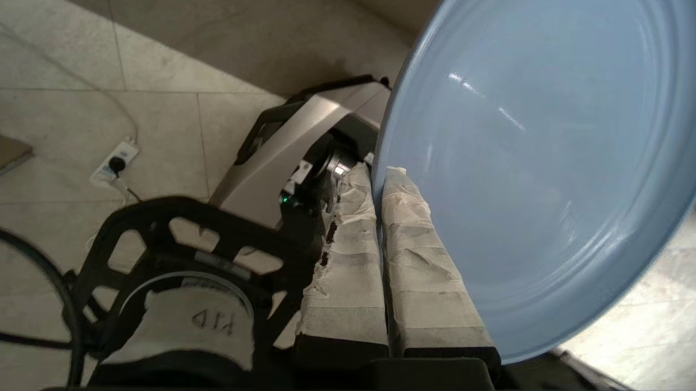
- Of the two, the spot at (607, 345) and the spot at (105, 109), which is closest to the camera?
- The spot at (105, 109)
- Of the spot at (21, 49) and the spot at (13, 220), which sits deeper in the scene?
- The spot at (13, 220)
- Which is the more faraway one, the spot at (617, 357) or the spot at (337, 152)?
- The spot at (617, 357)
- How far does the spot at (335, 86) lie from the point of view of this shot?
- 85.5 cm
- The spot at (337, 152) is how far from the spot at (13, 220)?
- 100.6 cm
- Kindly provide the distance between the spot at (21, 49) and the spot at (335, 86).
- 79.3 cm
